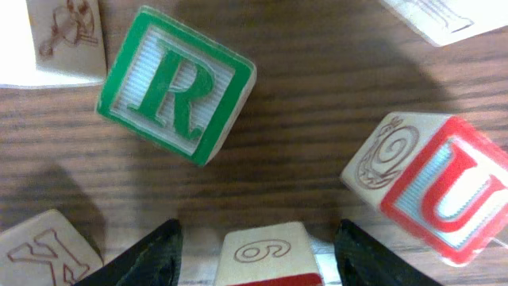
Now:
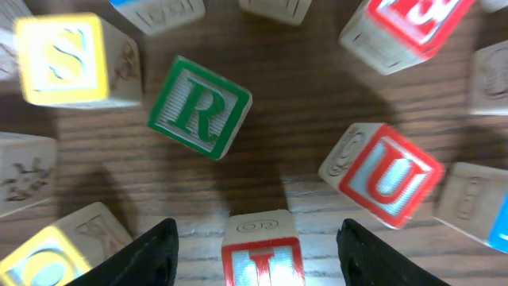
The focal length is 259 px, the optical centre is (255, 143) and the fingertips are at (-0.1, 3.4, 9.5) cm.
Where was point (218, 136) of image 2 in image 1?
[205, 129]
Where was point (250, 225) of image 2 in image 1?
[253, 249]
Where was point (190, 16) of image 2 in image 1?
out of view
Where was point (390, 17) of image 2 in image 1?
out of view
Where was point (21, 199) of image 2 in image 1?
out of view
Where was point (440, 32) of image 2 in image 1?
out of view
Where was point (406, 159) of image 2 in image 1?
[482, 169]
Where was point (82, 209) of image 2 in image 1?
[26, 222]
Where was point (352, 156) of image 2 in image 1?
[400, 162]
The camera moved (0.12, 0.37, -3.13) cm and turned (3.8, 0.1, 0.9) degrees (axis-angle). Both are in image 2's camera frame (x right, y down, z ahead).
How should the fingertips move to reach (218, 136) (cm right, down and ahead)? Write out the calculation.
Same point in image 1: (205, 129)
Lens distortion: small
Without the rotation = (205, 129) rotated by (-3.8, -0.1, -0.9) degrees = (205, 147)
Parallax in x = 205 − 218 = -13 px
Pixels from centre = 205 − 255 = -50 px
Depth = (focal length × move right − pixels from centre × move ahead) ÷ parallax = (259 × 0.12 − (-50) × (-3.13)) ÷ (-13) = (31.08 − 156.5) ÷ (-13) = -125.42 ÷ (-13) = 9.6 cm
Right of the camera = (x − centre x) × depth ÷ focal length = (218 − 255) × 9.6 ÷ 259 = -1.4 cm
Down from the camera = (y − centre y) × depth ÷ focal length = (136 − 143) × 9.6 ÷ 259 = -0.3 cm
From the fingertips = (right, down, depth) − fingertips = (-1.4, -0.3, 9.6) − (-0.1, 3.4, 9.5) = (-1.3, -3.7, 0.1) cm
Would closing now pinch that exact spot? no
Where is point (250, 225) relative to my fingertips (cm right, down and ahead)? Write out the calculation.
Same point in image 1: (253, 249)
Lens distortion: small
Without the rotation = (253, 249) rotated by (-3.8, -0.1, -0.9) degrees = (254, 270)
Parallax in y = 270 − 225 = 45 px
Pixels from centre = 270 − 143 = 127 px
Depth = (focal length × move down − pixels from centre × move ahead) ÷ parallax = (259 × 0.37 − 127 × (-3.13)) ÷ 45 = (95.83 − (-397.51)) ÷ 45 = 493.34 ÷ 45 = 11.0 cm
Right of the camera = (x − centre x) × depth ÷ focal length = (250 − 255) × 11.0 ÷ 259 = -0.2 cm
Down from the camera = (y − centre y) × depth ÷ focal length = (225 − 143) × 11.0 ÷ 259 = 3.5 cm
From the fingertips = (right, down, depth) − fingertips = (-0.2, 3.5, 11.0) − (-0.1, 3.4, 9.5) = (-0.1, 0.1, 1.5) cm
Would closing now pinch that exact spot? maybe
